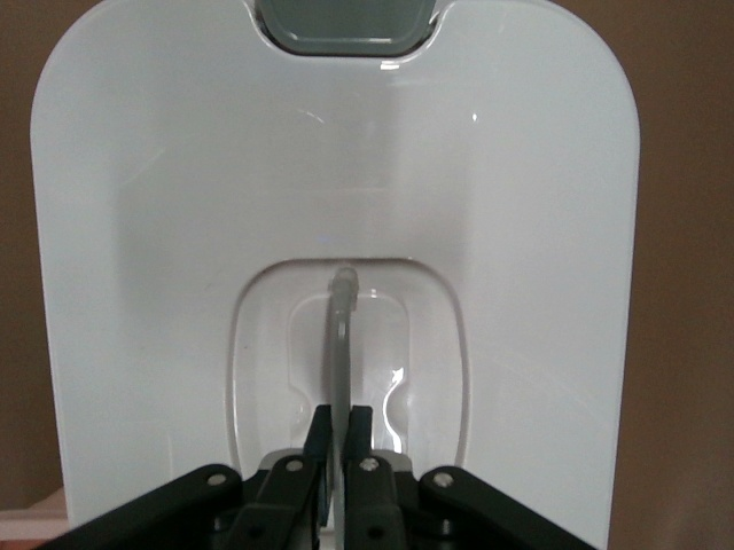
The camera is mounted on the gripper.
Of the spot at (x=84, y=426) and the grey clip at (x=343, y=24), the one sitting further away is the spot at (x=84, y=426).
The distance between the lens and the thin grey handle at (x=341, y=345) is 6.5 inches.
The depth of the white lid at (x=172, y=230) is 6.6 inches.
